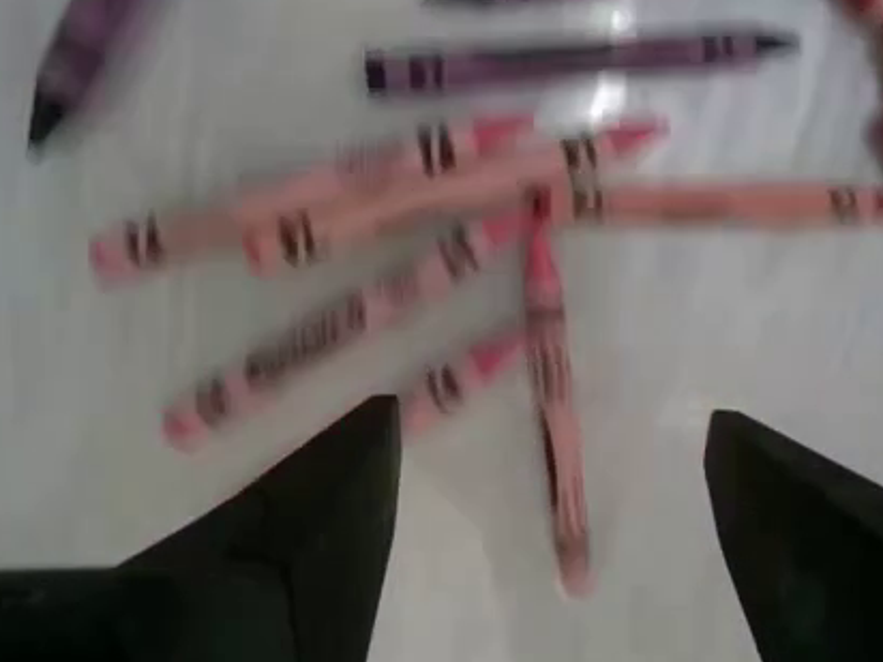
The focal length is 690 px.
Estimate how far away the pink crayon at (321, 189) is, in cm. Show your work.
True size ≈ 9.2 cm
Edge pixels: (92, 264), (532, 121)
Size in the image = √((532 - 92)² + (264 - 121)²) = 463 px
Distance = focal length · true size / size in the image = 690 · 9.2 / 463 = 13.7 cm
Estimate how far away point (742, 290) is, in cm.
16.6
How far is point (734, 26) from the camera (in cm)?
14.9
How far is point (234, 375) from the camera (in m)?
0.141
